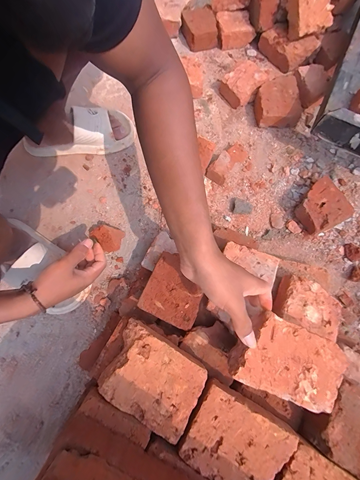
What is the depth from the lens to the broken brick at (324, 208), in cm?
54.5
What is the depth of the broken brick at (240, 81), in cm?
63.8
